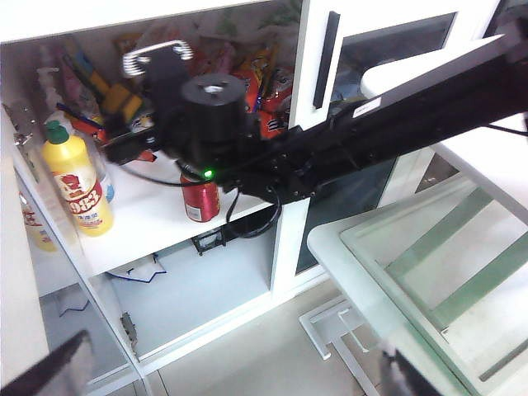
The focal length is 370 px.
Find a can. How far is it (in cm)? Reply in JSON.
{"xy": [200, 198], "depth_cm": 67.7}
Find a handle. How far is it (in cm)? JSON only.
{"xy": [332, 24], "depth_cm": 51.3}
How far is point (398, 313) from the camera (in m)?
0.718
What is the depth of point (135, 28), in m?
0.921
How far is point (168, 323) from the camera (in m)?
1.007
